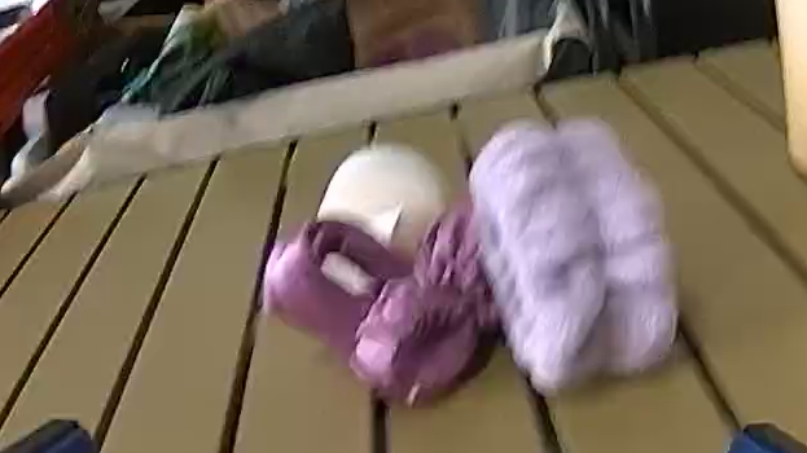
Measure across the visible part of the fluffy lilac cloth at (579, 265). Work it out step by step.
Actual size ≈ 9.1 cm
Opposite edges: (542, 125), (608, 370)
Apparent size = √((608 - 542)² + (370 - 125)²) = 254 px
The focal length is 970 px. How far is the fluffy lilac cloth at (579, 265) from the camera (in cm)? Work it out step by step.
Depth = focal length × actual size / apparent size = 970 × 9.1 / 254 = 34.8 cm
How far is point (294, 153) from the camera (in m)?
0.683
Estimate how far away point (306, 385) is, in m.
0.389
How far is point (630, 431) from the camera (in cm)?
31.3
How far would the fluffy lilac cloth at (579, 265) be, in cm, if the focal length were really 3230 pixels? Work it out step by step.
Depth = focal length × actual size / apparent size = 3230 × 9.1 / 254 = 115.7 cm
